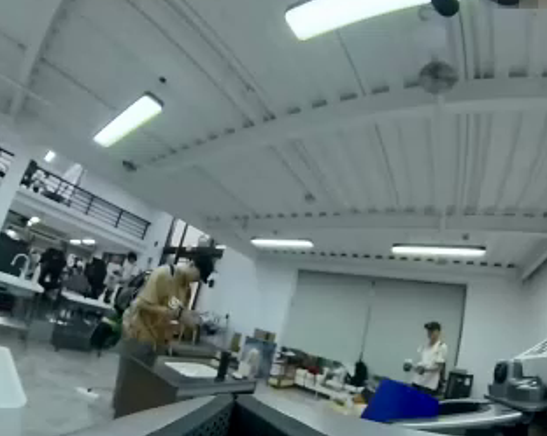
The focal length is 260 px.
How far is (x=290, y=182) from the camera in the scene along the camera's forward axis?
11.179 feet

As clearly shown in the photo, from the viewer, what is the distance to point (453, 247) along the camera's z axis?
3321 mm

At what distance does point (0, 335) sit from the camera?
2003mm

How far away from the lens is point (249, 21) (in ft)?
5.19

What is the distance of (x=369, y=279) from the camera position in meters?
4.96

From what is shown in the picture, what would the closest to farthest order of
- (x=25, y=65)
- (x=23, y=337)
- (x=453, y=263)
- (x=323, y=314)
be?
(x=25, y=65) → (x=23, y=337) → (x=453, y=263) → (x=323, y=314)

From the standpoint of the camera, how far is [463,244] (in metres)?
3.56

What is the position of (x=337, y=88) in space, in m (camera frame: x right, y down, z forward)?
(0.494, -0.983, 1.979)

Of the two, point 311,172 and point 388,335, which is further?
point 388,335

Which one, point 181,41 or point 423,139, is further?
point 423,139

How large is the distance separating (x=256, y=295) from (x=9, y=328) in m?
4.66

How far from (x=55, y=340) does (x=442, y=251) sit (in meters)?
5.40

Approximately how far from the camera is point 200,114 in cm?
249.1

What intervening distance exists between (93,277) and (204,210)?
90.54 inches

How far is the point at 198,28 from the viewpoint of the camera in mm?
1652

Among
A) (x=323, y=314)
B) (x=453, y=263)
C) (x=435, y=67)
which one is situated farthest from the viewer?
(x=323, y=314)

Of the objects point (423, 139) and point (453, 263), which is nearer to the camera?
point (423, 139)

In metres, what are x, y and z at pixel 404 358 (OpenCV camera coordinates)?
(2.437, 2.407, 4.204)

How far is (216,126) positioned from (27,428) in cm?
301.7

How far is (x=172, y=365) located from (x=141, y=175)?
3.04m

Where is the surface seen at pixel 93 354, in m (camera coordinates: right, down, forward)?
(-2.503, 1.872, 2.852)

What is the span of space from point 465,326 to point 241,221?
431.1cm

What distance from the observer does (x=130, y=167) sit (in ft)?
9.55
